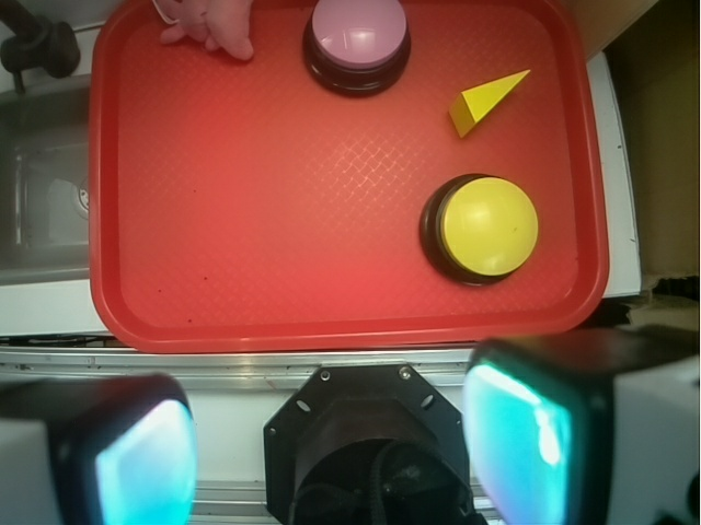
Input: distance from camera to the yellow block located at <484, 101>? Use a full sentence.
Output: Looking through the camera, the yellow block located at <484, 101> is about 266 millimeters away.
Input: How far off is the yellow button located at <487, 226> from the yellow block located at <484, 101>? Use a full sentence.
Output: The 3D distance between the yellow block located at <484, 101> and the yellow button located at <487, 226> comes to 98 millimeters.
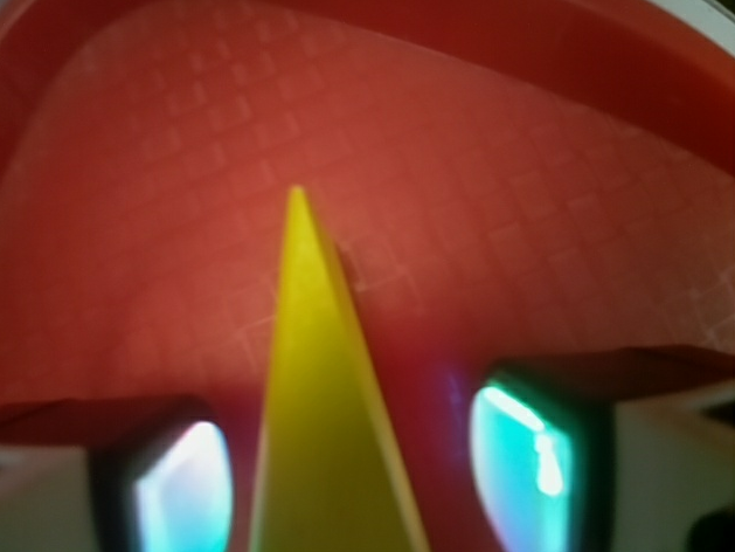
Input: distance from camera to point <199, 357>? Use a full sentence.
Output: Looking through the camera, point <199, 357> is about 79 millimeters away.
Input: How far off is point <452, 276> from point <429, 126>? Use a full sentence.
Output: The 3D distance between point <429, 126> and point <452, 276> comes to 34 millimeters.
